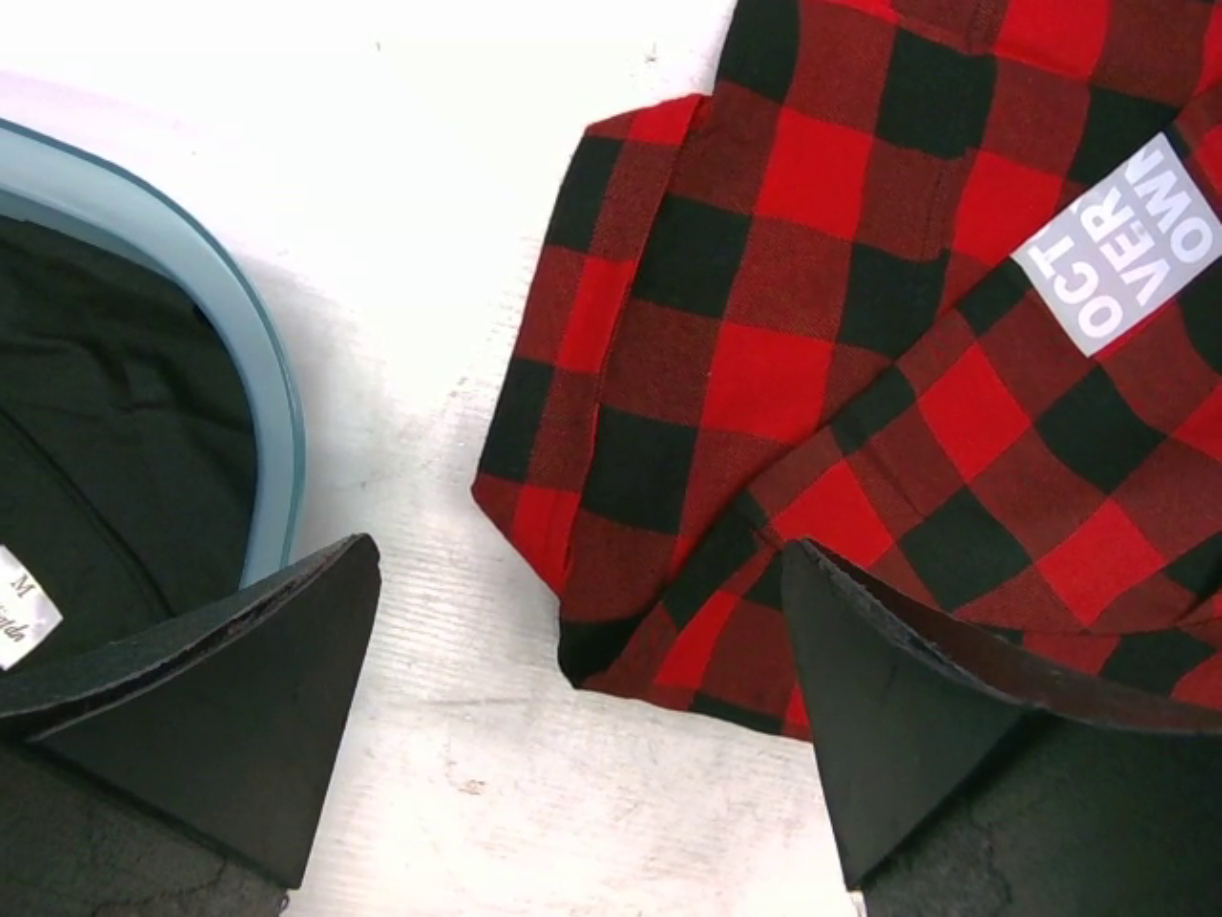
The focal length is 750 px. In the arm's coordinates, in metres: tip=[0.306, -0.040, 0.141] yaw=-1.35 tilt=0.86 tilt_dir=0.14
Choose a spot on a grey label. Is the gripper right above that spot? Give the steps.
Grey label: pixel (1131, 243)
Spot straight below the gripper: (566, 507)
Error right in the picture ≈ 0.212 m
Error up in the picture ≈ 0.099 m
Picture right, in the arm's axes = (cos(yaw), sin(yaw)) = (cos(-1.35), sin(-1.35)) = (0.219, -0.976)
Picture up, in the arm's axes = (-sin(yaw), cos(yaw)) = (0.976, 0.219)
Move = error right × picture right + error up × picture up = 0.212 × (0.219, -0.976) + 0.099 × (0.976, 0.219) = (0.143, -0.185) m
New position = tip + move = (0.306, -0.040) + (0.143, -0.185) = (0.449, -0.225) m
Length of the move = √(0.143² + (-0.185)²) = 0.234 m
Lined up (within 0.02 m)? 0.234 ≥ 0.02, so no
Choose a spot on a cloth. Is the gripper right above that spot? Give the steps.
Cloth: pixel (783, 339)
Spot straight below the gripper: (566, 507)
Error right in the picture ≈ 0.076 m
Error up in the picture ≈ 0.059 m
Picture right, in the arm's axes = (cos(yaw), sin(yaw)) = (cos(-1.35), sin(-1.35)) = (0.219, -0.976)
Picture up, in the arm's axes = (-sin(yaw), cos(yaw)) = (0.976, 0.219)
Move = error right × picture right + error up × picture up = 0.076 × (0.219, -0.976) + 0.059 × (0.976, 0.219) = (0.074, -0.061) m
New position = tip + move = (0.306, -0.040) + (0.074, -0.061) = (0.380, -0.101) m
Length of the move = √(0.074² + (-0.061)²) = 0.096 m
Lined up (within 0.02 m)? 0.096 ≥ 0.02, so no
